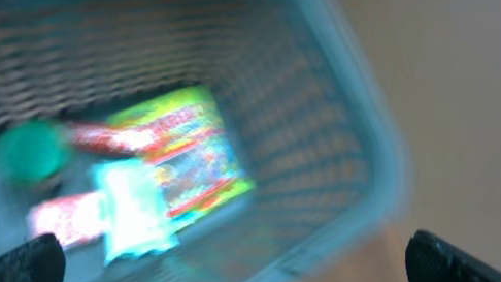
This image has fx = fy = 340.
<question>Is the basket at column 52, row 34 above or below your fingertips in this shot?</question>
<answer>Above</answer>
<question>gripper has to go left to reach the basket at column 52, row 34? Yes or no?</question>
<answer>Yes</answer>
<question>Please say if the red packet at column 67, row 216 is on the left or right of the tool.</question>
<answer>Left</answer>
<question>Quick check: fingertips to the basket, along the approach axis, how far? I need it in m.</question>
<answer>0.251 m</answer>
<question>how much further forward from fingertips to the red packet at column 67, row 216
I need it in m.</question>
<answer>0.253 m</answer>
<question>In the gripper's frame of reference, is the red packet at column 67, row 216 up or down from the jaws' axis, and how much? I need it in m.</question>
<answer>Down: 0.201 m</answer>
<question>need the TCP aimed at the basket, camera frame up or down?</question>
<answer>Up</answer>
